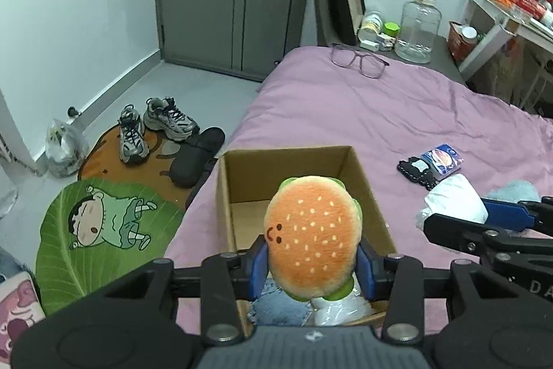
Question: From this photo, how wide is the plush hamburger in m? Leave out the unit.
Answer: 0.04

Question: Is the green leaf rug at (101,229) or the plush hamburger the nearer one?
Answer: plush hamburger

